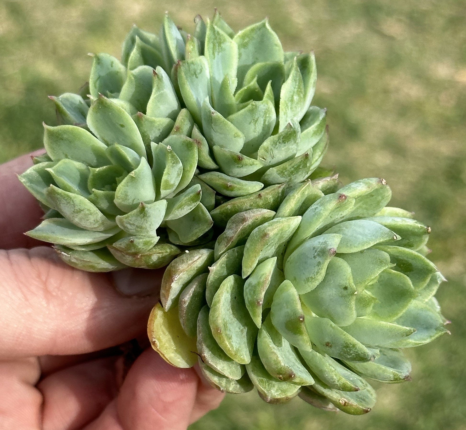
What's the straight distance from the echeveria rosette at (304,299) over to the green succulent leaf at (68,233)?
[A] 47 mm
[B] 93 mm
A

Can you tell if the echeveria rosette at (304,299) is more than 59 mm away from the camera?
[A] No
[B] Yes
B

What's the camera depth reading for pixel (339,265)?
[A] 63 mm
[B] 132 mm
B

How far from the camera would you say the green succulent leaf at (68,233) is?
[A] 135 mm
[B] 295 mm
A

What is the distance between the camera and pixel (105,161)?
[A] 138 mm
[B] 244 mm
A

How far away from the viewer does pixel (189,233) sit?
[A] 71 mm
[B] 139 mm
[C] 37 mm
B

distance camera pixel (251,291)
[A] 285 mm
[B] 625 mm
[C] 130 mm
C

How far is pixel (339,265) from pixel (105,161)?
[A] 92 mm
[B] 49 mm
B

